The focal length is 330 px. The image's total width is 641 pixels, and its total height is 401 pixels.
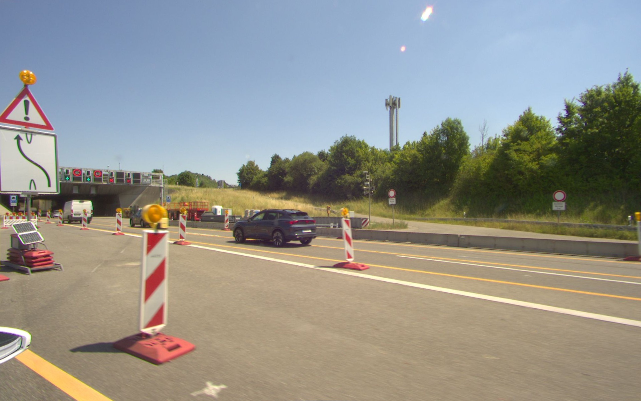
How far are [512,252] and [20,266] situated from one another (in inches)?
617

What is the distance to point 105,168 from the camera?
2477 inches

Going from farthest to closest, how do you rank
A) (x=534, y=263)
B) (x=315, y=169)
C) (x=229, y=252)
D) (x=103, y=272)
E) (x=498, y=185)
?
(x=315, y=169) → (x=498, y=185) → (x=229, y=252) → (x=534, y=263) → (x=103, y=272)

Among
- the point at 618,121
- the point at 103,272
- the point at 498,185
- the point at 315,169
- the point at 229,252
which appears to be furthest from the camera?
the point at 315,169

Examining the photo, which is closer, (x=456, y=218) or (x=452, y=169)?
(x=456, y=218)

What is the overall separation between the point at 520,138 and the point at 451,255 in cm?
2982

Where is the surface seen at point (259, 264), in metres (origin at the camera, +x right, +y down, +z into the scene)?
(-1.68, 1.52, 9.00)

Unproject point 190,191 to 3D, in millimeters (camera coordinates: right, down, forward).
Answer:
(-30203, -3284, 75969)

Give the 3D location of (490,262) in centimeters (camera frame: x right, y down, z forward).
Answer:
(514, 162, 993)

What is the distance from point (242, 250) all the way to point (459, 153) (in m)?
37.7

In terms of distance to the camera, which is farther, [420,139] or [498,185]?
[420,139]

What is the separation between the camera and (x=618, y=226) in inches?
771

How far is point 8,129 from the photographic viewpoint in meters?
8.26

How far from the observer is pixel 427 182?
45.6 meters

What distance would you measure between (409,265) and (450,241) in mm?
6852

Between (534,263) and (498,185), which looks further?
(498,185)

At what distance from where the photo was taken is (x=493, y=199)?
3569 centimetres

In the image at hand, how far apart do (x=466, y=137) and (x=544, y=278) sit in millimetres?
38311

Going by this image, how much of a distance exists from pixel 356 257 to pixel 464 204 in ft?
103

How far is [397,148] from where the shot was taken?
196 ft

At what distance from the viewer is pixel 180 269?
8283 millimetres

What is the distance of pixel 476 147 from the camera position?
48.2 m

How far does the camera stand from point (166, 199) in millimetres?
69234
